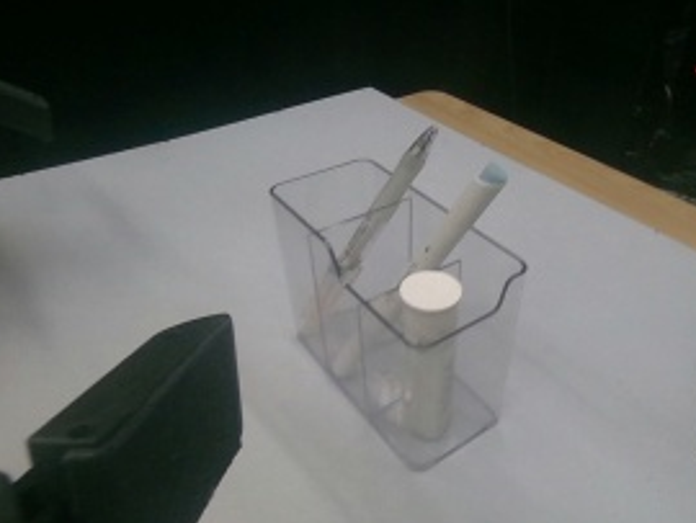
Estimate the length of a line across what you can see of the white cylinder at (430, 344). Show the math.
Physical span ≈ 8.0 cm
Opposite edges: (430, 271), (430, 439)
Apparent span = 439 - 271 = 168 px
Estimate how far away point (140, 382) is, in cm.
6.9
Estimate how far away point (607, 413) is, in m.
0.305
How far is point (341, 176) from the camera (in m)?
0.303
